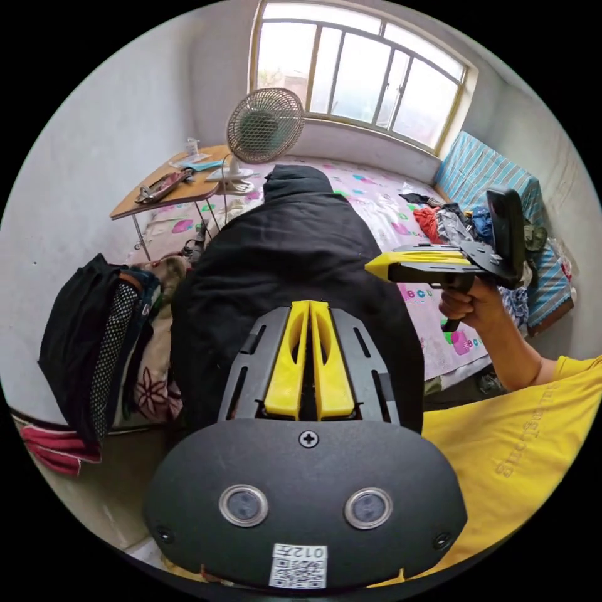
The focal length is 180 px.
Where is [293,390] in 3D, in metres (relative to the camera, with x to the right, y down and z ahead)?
(-0.004, 0.035, 0.069)

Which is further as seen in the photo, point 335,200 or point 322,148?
point 322,148

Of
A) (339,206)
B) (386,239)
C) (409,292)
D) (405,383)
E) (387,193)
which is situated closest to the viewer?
(405,383)

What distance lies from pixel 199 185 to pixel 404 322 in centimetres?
77.9

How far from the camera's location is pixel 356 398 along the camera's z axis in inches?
2.54

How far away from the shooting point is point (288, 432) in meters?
0.049

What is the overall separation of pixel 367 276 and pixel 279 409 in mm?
267

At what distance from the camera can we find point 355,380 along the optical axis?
0.234 ft

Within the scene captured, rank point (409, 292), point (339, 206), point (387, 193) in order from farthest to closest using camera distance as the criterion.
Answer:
point (387, 193)
point (409, 292)
point (339, 206)

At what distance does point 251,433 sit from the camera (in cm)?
4.8

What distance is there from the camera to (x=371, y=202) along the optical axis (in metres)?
1.375

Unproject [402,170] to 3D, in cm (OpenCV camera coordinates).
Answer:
(145.0, -198.1, 185.9)

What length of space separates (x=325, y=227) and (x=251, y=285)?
0.636 feet

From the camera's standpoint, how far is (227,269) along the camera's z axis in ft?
0.914

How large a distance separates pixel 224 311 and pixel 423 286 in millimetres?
1084

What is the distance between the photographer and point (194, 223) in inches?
40.63

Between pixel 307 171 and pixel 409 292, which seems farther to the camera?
pixel 307 171

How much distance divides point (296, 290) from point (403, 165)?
2.885 meters

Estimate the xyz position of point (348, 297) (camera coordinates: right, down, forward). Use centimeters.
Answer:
(7.0, -1.6, 26.8)

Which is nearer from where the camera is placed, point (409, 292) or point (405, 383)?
point (405, 383)

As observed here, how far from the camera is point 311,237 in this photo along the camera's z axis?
1.042 feet

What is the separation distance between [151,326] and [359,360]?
0.654 metres

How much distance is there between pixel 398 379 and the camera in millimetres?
221
